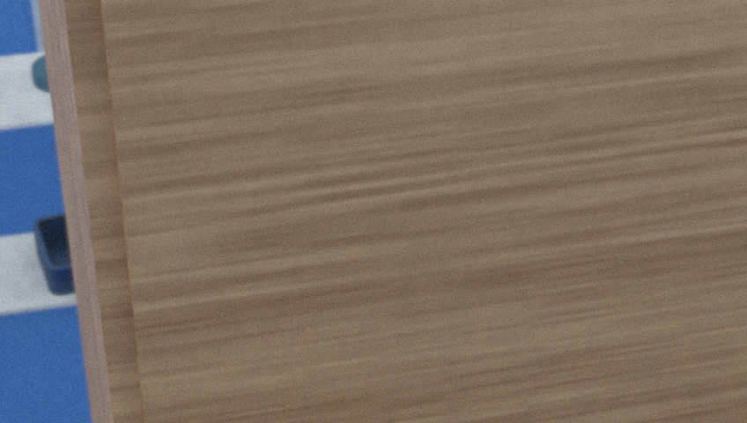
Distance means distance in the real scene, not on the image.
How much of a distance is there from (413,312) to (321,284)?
1.6 cm

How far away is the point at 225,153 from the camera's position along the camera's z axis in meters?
0.225

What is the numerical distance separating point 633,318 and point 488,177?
0.041 m

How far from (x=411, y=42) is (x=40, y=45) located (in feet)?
7.887

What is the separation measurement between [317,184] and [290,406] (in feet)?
0.138

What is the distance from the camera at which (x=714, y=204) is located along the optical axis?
0.252 m

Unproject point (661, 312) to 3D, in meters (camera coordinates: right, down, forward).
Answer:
(0.047, 0.016, 0.263)

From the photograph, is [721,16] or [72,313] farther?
[72,313]

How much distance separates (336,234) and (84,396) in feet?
5.830

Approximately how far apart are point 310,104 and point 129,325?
4.6 cm

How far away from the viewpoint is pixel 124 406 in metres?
0.252

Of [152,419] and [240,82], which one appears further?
[152,419]

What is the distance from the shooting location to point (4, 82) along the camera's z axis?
2008 millimetres

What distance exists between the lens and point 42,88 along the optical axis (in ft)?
6.524

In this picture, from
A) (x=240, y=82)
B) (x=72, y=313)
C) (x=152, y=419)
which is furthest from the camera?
(x=72, y=313)

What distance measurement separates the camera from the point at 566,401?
0.270m

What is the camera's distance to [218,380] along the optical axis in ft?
0.816

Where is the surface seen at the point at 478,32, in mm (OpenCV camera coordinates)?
(14, -25, 223)

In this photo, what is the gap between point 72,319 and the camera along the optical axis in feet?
6.836

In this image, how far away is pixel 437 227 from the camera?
9.52 inches

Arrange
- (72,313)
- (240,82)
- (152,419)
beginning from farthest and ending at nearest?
1. (72,313)
2. (152,419)
3. (240,82)

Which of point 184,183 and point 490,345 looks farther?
point 490,345

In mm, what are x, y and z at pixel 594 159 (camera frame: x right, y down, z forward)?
(33, -8, 241)
